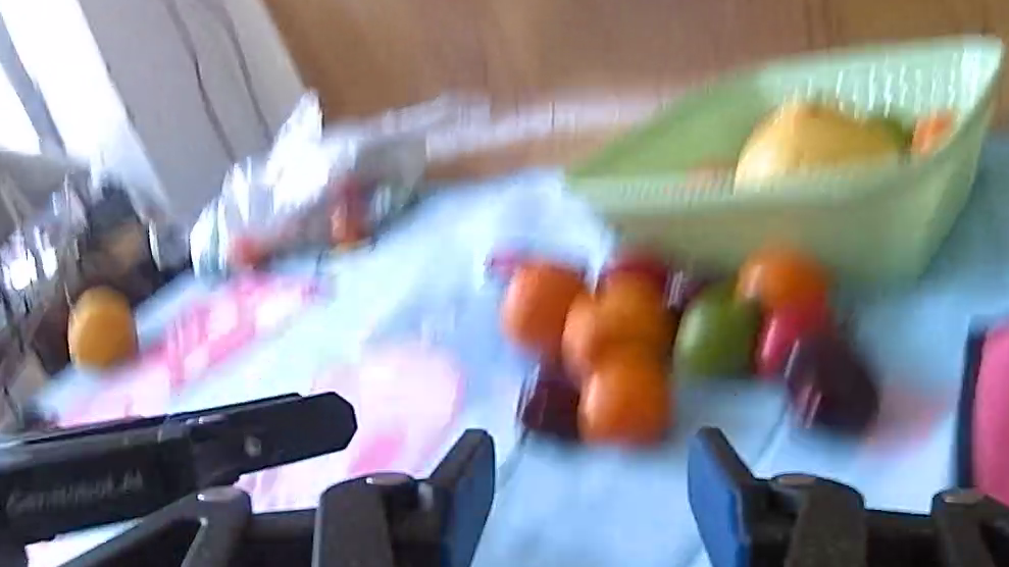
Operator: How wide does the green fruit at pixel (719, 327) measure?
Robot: around 2.5 cm
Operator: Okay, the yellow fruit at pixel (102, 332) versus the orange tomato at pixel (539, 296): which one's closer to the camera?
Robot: the orange tomato
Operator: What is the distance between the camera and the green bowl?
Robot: around 23.0 cm
